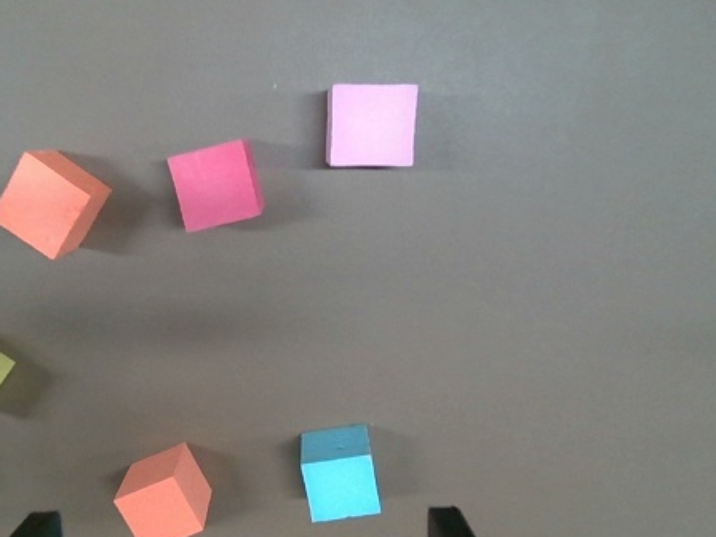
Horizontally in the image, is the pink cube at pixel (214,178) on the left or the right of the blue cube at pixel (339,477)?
left

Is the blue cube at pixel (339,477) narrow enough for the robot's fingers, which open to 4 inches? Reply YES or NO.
YES

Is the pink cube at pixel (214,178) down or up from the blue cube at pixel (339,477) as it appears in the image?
up

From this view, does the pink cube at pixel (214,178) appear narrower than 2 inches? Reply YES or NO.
NO

